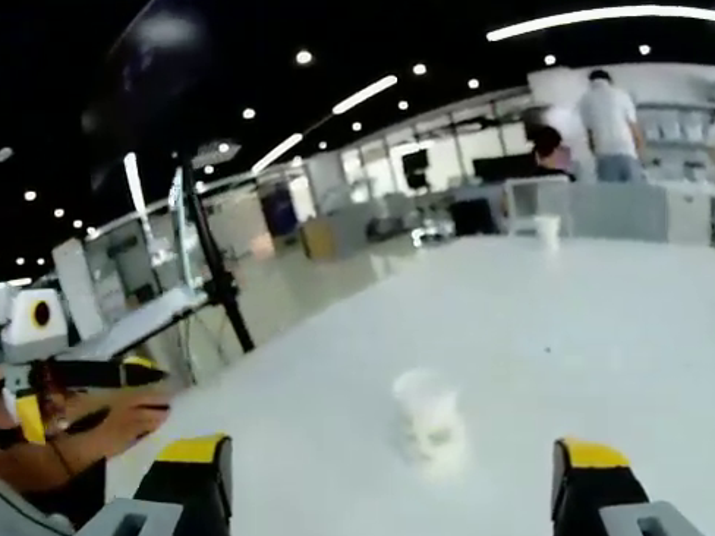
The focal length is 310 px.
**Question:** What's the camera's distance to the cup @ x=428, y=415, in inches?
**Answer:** 8.4

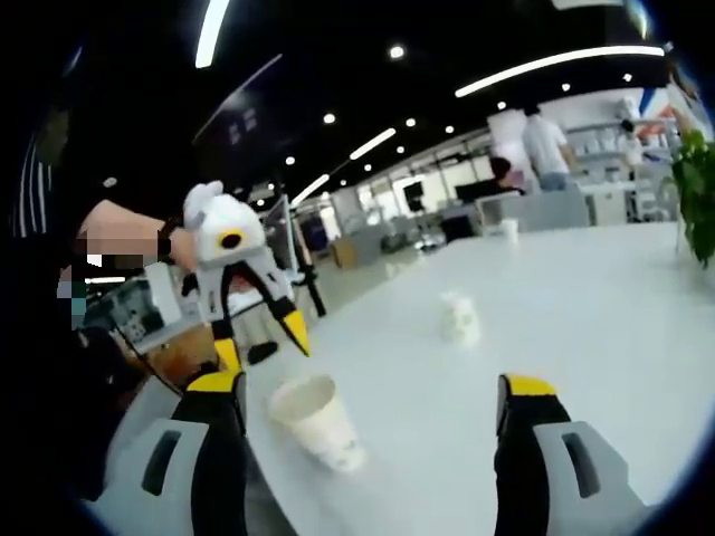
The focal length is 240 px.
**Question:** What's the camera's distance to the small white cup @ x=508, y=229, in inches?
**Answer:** 33.0

